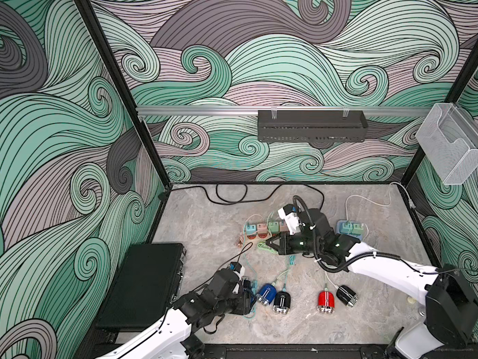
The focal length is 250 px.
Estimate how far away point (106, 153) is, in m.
0.845
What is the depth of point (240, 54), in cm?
83.8
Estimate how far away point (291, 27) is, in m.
0.773
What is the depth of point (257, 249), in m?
0.998
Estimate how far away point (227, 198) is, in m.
1.171
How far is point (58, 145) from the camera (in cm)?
65.4
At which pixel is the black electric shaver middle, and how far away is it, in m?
(282, 302), 0.835 m
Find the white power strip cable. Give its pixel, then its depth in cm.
(412, 205), 118.8 cm
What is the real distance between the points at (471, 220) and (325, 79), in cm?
70.8
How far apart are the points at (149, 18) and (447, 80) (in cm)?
101.5
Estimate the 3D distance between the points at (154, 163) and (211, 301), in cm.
78.4
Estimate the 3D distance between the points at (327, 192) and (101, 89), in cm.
95.8
